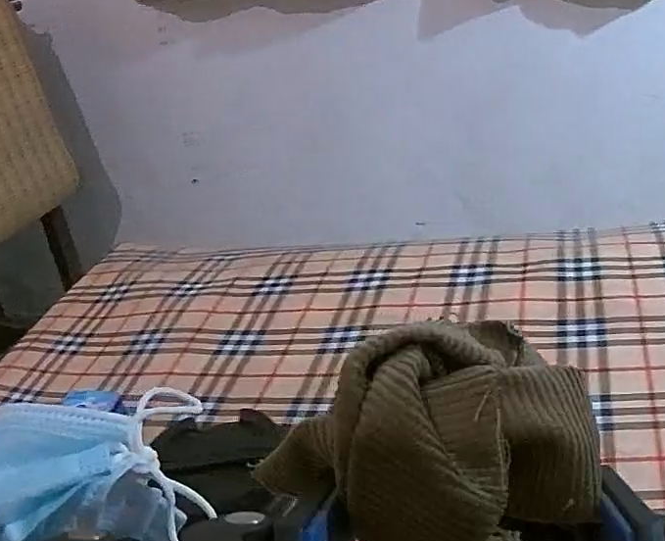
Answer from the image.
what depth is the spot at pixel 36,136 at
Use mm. The camera is 1087 mm from the spot at pixel 36,136.
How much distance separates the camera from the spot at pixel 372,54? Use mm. Its depth is about 1079 mm.
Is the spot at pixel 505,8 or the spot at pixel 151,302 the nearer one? Closer: the spot at pixel 151,302
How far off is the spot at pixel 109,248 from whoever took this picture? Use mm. Roughly 1409 mm from the viewpoint.
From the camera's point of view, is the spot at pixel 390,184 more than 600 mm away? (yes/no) yes
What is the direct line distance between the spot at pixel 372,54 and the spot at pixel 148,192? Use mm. Estimated: 500 mm.
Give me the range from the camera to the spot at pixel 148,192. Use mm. The spot at pixel 148,192 sits about 1321 mm away.
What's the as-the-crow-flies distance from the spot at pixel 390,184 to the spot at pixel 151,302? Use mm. 542 mm
